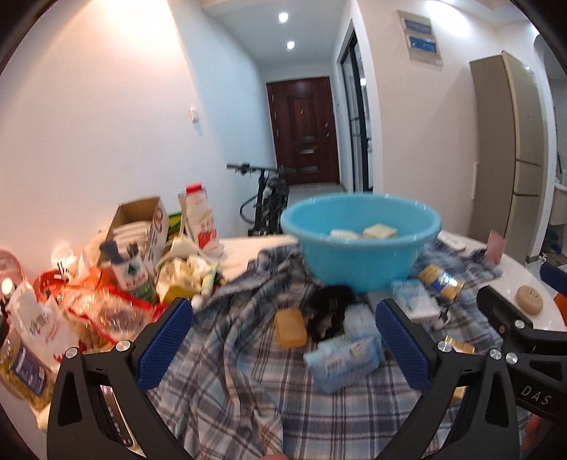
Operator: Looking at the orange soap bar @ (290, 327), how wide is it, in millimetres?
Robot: Width-wise, the orange soap bar @ (290, 327) comes in at 44 mm.
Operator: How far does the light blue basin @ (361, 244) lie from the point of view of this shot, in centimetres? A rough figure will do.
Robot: The light blue basin @ (361, 244) appears at a camera distance of 26 cm.
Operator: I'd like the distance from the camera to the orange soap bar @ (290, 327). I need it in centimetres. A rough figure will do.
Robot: Looking through the camera, the orange soap bar @ (290, 327) is about 28 cm away.
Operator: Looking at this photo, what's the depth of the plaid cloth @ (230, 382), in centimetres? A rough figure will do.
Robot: From where the picture was taken, the plaid cloth @ (230, 382) is about 20 cm away.
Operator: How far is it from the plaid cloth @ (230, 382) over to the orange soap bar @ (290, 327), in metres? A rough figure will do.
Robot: The real-world distance between the plaid cloth @ (230, 382) and the orange soap bar @ (290, 327) is approximately 0.11 m.
